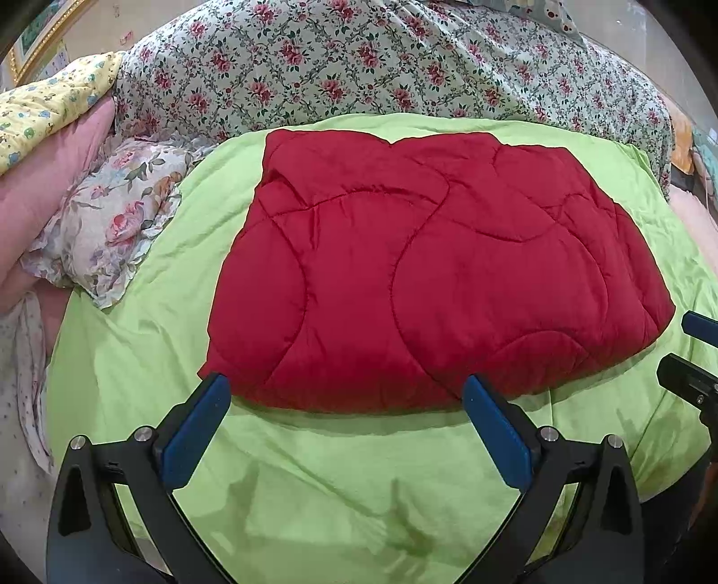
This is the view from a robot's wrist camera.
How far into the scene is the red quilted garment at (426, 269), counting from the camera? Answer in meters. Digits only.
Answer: 0.182
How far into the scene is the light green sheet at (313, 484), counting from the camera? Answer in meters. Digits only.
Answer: 0.186
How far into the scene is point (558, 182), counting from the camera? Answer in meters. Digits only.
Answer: 0.223
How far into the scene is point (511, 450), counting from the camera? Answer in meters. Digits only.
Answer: 0.063
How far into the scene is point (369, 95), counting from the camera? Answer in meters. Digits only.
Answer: 0.461
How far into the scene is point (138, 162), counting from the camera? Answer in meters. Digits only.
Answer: 0.395
